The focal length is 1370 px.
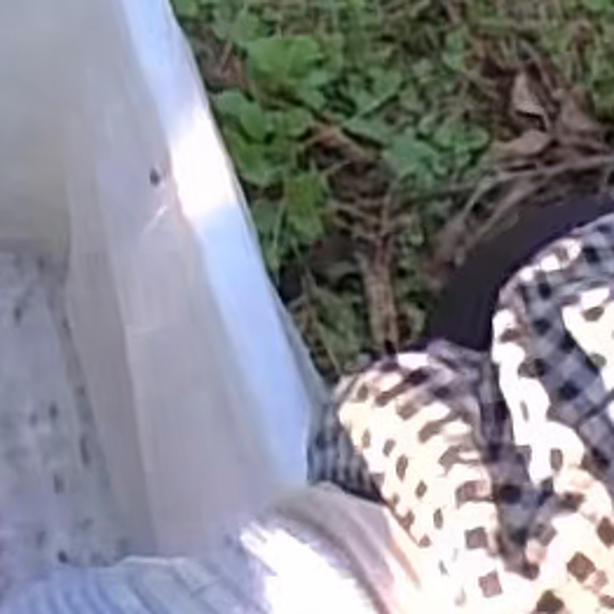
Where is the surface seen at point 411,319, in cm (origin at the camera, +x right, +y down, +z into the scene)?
(5.7, 0.7, 73.8)

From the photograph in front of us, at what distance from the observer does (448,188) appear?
0.776 metres

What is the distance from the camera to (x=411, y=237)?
75.7cm

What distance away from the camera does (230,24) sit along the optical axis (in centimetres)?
79.0

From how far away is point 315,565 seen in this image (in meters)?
0.276

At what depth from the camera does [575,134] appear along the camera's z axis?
2.640ft

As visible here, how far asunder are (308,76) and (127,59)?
0.955 feet

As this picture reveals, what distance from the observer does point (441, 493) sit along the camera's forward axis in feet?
0.923

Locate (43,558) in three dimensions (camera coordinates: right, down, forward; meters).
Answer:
(-0.119, 0.114, 0.630)

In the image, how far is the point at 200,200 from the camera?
0.423 m

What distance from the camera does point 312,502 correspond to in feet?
1.014

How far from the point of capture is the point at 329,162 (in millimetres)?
763

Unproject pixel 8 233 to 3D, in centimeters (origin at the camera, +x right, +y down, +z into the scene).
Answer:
(-15.1, -3.8, 69.6)
